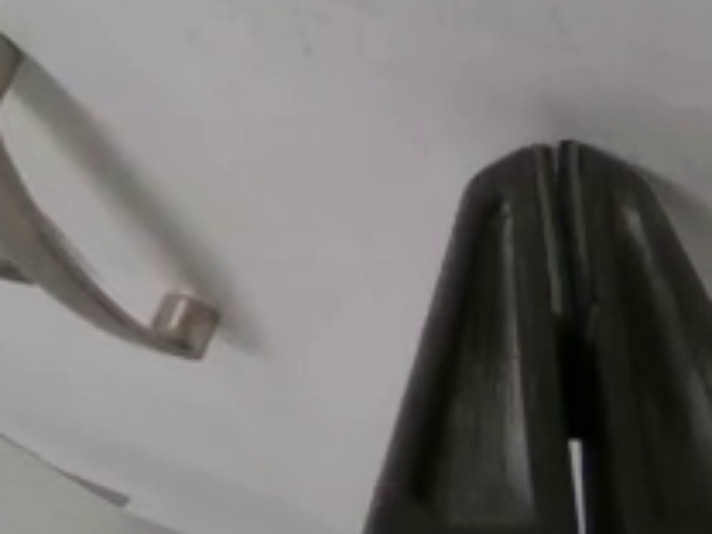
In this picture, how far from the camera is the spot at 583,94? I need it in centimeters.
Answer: Depth: 12.4 centimeters.
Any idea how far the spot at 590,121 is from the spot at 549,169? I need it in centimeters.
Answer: 0.8 centimeters
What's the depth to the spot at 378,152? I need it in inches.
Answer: 6.2 inches, roughly.
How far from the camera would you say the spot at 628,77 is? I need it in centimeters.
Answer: Roughly 11.9 centimeters.
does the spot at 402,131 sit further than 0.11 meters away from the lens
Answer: yes
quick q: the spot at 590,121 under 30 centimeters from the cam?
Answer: yes
